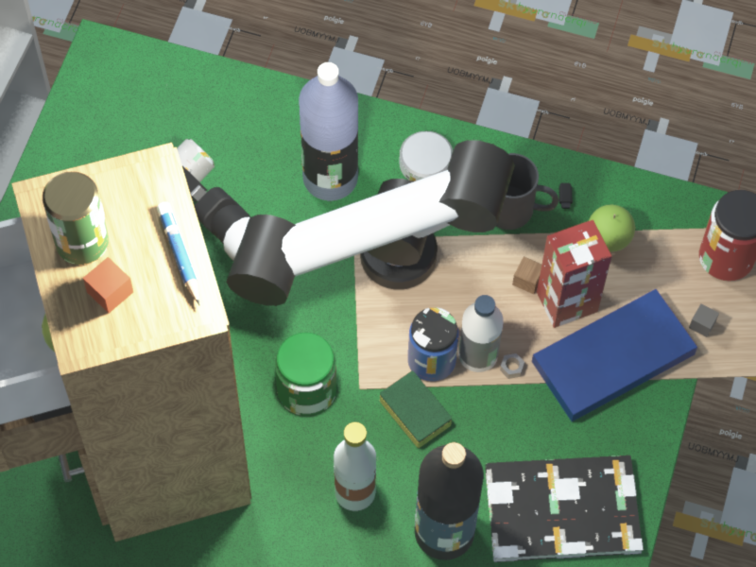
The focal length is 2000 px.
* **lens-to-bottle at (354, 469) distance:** 9 feet
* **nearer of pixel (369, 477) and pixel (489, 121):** Pixel (369, 477)
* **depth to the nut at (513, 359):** 10 feet
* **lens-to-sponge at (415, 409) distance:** 10 feet
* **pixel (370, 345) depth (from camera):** 10 feet
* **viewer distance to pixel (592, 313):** 10 feet
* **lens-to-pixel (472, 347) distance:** 10 feet
